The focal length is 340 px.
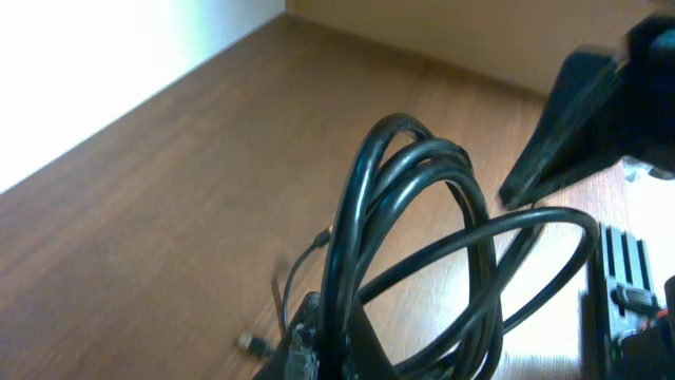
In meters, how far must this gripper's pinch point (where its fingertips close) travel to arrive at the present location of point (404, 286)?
0.340

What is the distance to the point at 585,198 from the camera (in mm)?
544

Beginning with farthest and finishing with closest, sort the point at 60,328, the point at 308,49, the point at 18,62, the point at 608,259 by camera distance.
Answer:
the point at 308,49
the point at 608,259
the point at 18,62
the point at 60,328

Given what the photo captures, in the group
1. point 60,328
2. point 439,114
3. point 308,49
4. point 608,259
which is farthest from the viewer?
point 308,49

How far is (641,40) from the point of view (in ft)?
0.506

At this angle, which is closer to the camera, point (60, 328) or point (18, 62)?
point (60, 328)

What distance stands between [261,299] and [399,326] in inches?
6.25

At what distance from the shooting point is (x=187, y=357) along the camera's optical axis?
13.47 inches

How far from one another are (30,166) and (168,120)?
0.193 m

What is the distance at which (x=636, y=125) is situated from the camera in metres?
0.170

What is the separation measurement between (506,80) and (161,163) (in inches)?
28.42

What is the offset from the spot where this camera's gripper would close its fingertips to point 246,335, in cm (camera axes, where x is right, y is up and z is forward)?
(-9.7, -11.9, 26.6)

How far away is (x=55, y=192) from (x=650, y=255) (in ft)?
2.720

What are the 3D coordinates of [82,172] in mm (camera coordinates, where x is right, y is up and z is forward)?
(-364, 26, 483)

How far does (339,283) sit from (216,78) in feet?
2.218

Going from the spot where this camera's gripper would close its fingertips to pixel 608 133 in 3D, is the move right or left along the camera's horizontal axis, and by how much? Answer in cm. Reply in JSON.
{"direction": "right", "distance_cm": 13.6}

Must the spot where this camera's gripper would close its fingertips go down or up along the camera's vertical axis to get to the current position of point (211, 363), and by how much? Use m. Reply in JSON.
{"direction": "down", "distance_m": 0.139}

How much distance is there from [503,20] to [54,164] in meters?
0.830

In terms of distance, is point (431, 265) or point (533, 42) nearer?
point (431, 265)

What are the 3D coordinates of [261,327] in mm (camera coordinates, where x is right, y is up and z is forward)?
(-83, -147, 368)

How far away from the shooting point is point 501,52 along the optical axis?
73.0cm

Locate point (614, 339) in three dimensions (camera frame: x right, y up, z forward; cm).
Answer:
(30.0, -16.2, 36.9)

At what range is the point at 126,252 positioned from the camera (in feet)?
1.341

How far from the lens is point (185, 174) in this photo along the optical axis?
19.58 inches

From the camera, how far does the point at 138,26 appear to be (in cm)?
53.0

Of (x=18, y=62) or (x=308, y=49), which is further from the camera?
(x=308, y=49)

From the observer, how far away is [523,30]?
68.5 cm
